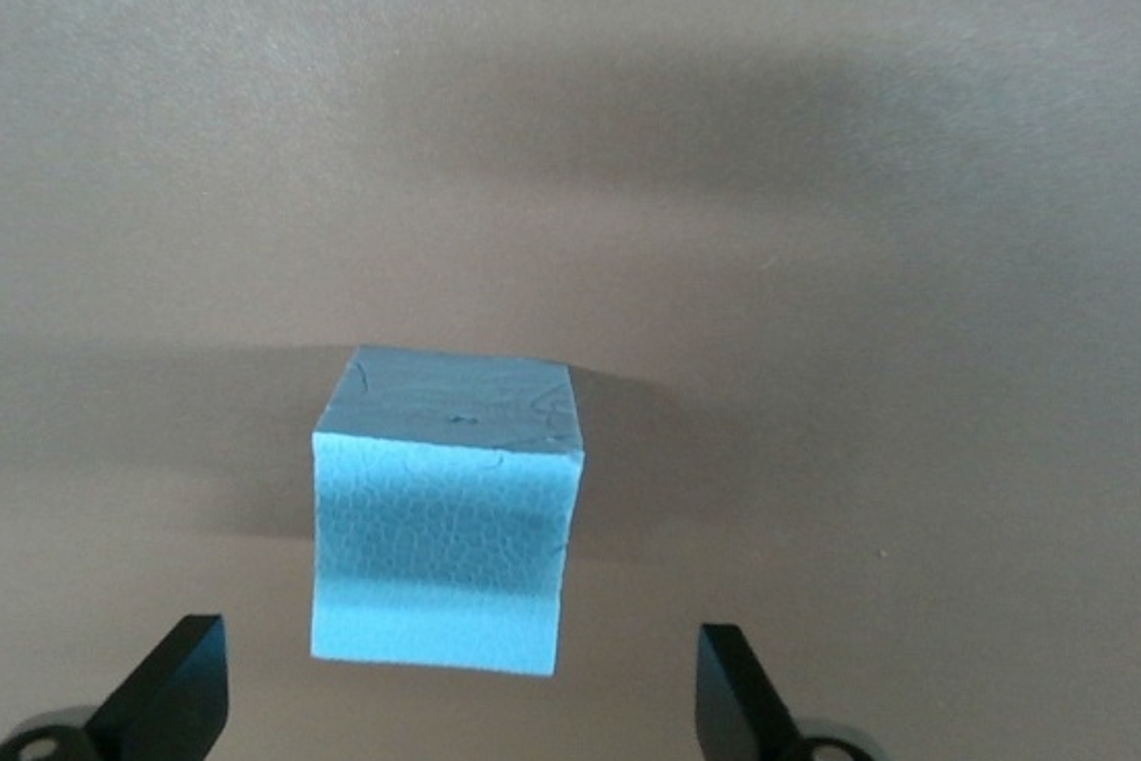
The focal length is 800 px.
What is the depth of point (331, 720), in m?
0.262
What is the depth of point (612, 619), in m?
0.250
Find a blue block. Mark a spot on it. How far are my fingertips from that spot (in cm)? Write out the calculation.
Where the fingertips would meet: pixel (462, 669), depth ≈ 16.4 cm
Blue block: pixel (449, 455), depth ≈ 16.4 cm
Ahead = object depth - fingertip depth = 16.4 - 16.4 = 0.0 cm
Right of the fingertips ≈ -0.3 cm
Down from the fingertips ≈ -4.4 cm
Total distance = sqrt(ahead^2 + right^2 + down^2) = sqrt(0.0^2 + (-0.3)^2 + (-4.4)^2) = 4.4 cm
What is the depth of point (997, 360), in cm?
22.2
